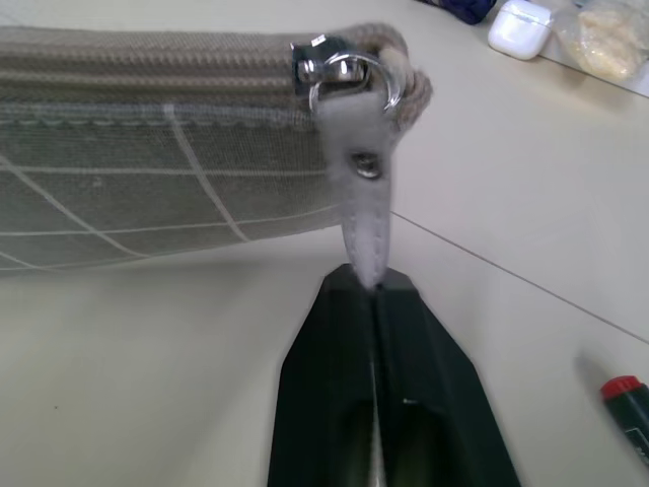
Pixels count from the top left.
depth at the spot at (225, 150):
8.1 centimetres
the spot at (458, 19) depth:
43.0 centimetres
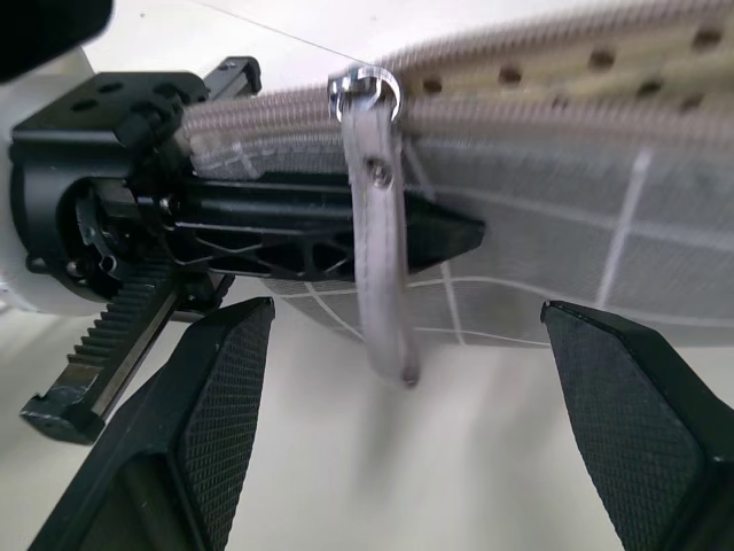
depth at the spot at (463, 467):
15.1 centimetres
the spot at (515, 195) depth:
9.3 centimetres
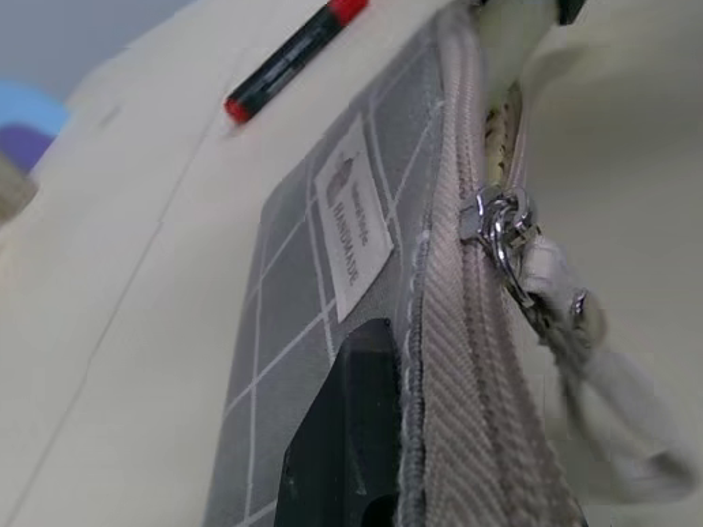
depth at the spot at (210, 142):
35.8 centimetres
the spot at (365, 364) depth:
7.4 centimetres
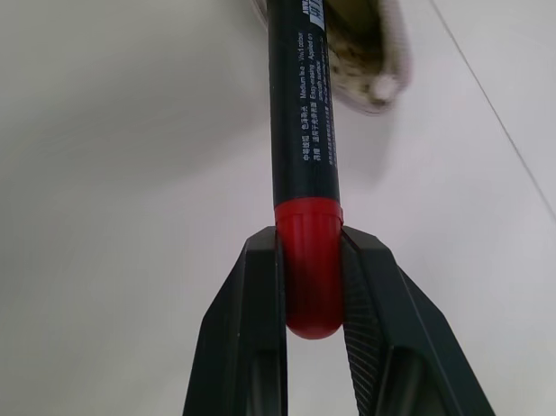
depth at the spot at (390, 188):
20.4 centimetres
the spot at (273, 139) depth:
9.8 centimetres
